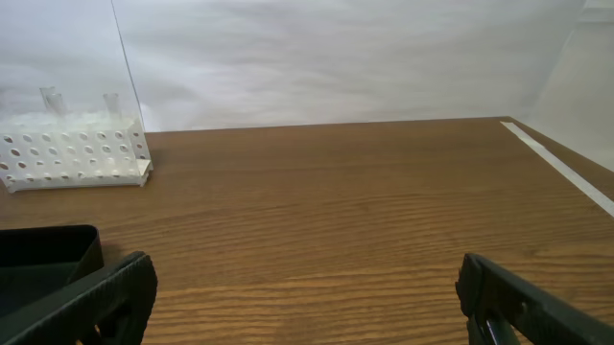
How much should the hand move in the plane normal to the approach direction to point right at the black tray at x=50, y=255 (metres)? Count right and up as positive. -0.262, -0.147
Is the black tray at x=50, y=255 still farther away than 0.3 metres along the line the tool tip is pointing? nope
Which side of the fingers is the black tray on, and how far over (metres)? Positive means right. -0.262
